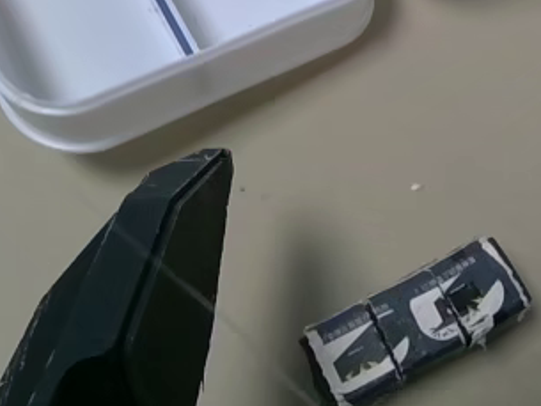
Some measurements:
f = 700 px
The range from the camera to the tiny black-and-silver clip at pixel (417, 332) is 13.9 centimeters.
The image puts the spot at (313, 0) at a depth of 16.3 centimeters.
The depth of the spot at (167, 59) is 16.5 centimeters.
The camera's distance to the spot at (412, 355) comes out to 13.9 centimeters.
